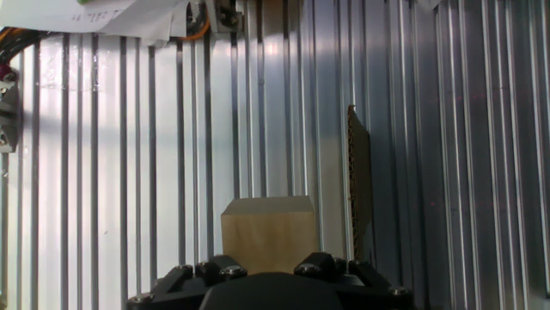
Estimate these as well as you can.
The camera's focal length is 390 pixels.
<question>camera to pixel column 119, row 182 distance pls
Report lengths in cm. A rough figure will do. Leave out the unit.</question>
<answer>56</answer>
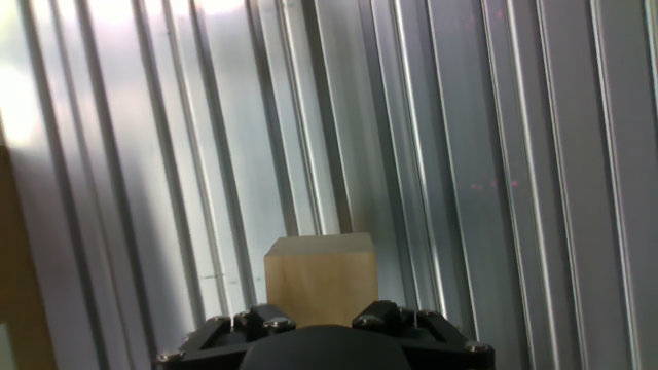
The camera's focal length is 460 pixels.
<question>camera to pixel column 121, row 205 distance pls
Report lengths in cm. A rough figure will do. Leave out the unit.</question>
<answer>35</answer>
